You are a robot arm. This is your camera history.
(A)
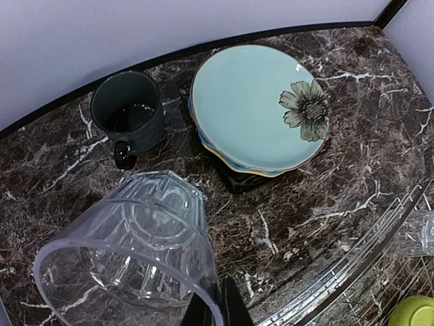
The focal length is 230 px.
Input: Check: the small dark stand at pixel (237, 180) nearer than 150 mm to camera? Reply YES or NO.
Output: NO.
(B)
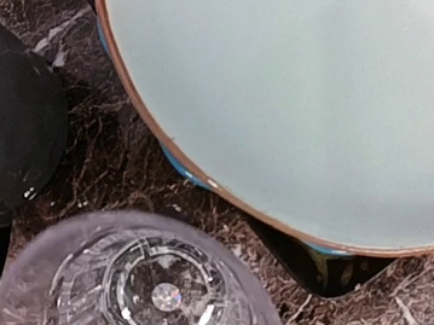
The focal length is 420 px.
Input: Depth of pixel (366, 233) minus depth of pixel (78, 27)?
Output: Approx. -80 mm.
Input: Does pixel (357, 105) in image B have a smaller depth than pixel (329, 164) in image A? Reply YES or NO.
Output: YES.
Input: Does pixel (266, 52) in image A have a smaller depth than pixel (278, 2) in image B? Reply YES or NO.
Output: NO.
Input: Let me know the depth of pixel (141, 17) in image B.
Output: Approx. 122 mm.
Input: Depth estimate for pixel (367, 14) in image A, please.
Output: Approx. 488 mm.
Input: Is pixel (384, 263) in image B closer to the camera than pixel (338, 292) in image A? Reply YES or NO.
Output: YES.
